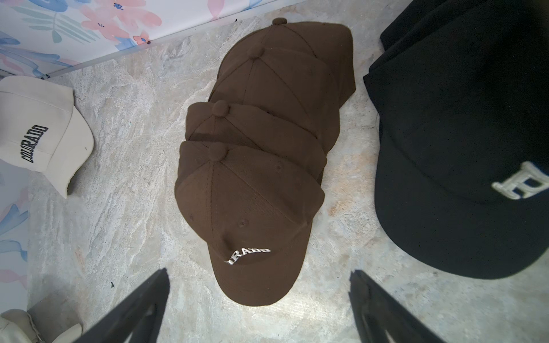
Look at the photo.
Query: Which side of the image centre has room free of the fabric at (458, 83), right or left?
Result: Left.
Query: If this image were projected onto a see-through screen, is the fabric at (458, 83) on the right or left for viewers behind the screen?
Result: Left.
